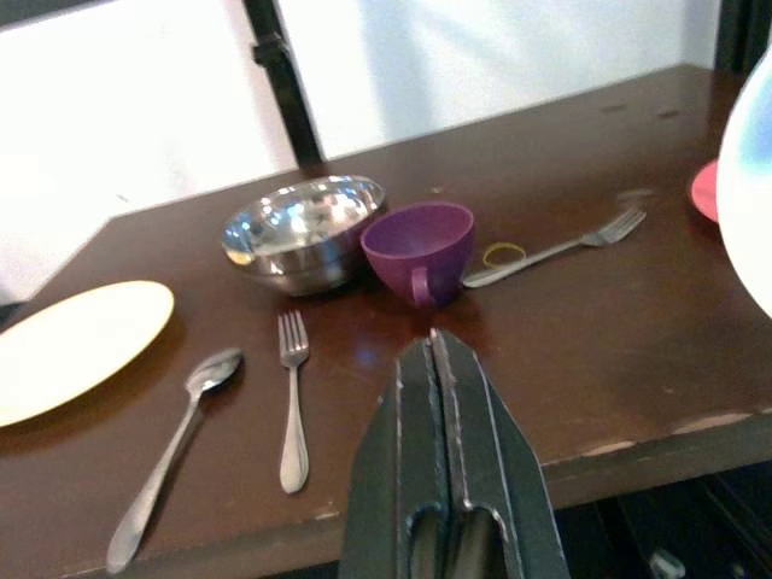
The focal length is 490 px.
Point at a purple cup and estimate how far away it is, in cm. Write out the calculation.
Position in the image: (398, 240)
Edges: (366, 253), (471, 253)
Size in the image = 471 − 366 = 105 px
True size ≈ 8.4 cm
Depth = focal length × true size ÷ size in the image = 490 × 8.4 ÷ 105 = 39.2 cm
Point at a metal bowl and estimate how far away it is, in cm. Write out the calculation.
Position in the image: (272, 234)
Edges: (229, 257), (369, 222)
Size in the image = √((369 − 229)² + (257 − 222)²) = 144 px
True size ≈ 13.3 cm
Depth = focal length × true size ÷ size in the image = 490 × 13.3 ÷ 144 = 45.3 cm
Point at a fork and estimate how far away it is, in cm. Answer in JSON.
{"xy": [625, 222], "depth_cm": 44.7}
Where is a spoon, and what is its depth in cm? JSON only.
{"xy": [218, 367], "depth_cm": 39.4}
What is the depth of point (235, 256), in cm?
44.3
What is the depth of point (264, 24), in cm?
78.7
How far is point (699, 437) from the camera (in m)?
0.261
